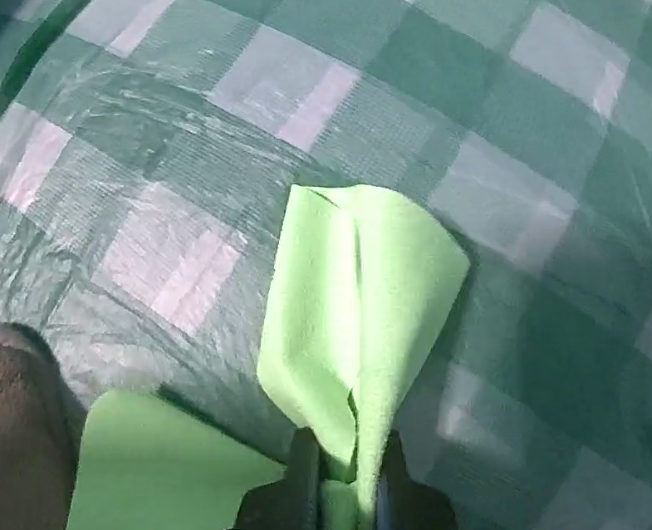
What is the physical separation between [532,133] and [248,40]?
0.297 ft

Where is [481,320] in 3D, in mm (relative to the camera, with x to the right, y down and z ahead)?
(41, 14, 130)

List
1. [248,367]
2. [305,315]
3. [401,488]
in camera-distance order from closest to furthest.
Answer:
[401,488], [305,315], [248,367]

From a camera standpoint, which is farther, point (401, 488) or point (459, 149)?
point (459, 149)

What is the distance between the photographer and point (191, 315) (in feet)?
0.447

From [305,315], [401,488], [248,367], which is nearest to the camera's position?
[401,488]

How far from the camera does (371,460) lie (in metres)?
0.099

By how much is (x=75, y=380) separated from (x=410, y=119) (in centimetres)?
12.3

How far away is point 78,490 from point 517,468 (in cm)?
11.8

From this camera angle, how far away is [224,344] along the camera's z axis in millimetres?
134

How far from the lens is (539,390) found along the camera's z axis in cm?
12.6

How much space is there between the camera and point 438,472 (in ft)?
0.408

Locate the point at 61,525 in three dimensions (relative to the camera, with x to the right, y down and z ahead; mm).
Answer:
(-80, 75, 123)

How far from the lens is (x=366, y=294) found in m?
0.109

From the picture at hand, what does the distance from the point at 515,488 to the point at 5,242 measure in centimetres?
17.2

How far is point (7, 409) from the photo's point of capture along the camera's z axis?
126mm

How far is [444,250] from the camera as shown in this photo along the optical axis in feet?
0.384

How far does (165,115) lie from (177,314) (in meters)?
0.061

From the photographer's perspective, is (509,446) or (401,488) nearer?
(401,488)

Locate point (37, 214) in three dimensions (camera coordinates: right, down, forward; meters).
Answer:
(-0.092, -0.018, 0.145)

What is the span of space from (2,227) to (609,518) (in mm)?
209

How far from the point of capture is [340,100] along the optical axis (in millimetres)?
144
